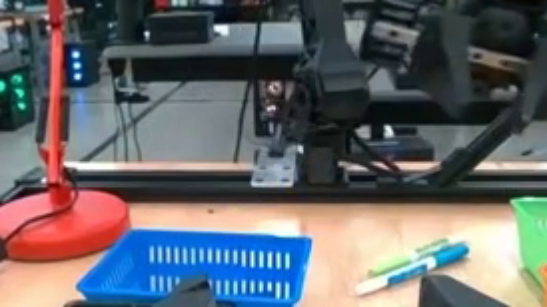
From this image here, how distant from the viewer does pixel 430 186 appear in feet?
2.483

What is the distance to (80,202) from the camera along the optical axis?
0.687 metres

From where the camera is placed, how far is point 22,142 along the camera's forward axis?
4.354 metres

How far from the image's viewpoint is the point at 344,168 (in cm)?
80.4

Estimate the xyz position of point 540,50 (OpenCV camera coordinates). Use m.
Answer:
(0.178, -0.068, 0.442)

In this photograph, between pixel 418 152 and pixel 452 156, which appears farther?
pixel 418 152

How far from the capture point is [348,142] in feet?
2.620

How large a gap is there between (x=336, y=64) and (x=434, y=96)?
29.6 cm

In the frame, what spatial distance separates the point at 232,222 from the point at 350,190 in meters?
0.149

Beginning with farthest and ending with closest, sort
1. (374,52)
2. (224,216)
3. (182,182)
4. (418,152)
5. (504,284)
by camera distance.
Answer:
(418,152)
(182,182)
(224,216)
(504,284)
(374,52)

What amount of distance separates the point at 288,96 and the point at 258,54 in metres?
0.352

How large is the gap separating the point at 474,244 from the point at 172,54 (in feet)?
2.239

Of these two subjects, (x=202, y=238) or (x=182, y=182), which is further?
(x=182, y=182)

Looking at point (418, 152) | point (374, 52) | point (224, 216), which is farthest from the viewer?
point (418, 152)

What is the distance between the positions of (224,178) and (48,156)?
9.08 inches

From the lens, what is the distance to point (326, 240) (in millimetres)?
651

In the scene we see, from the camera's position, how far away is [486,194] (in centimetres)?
74.7

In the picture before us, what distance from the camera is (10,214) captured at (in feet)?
2.137

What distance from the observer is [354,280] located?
22.18 inches

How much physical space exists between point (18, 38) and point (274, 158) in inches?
197.90

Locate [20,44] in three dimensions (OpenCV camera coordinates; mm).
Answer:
(-2071, -887, 5263)

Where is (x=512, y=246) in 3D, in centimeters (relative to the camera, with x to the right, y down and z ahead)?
(22.9, 9.0, 62.6)

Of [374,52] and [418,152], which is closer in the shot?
[374,52]
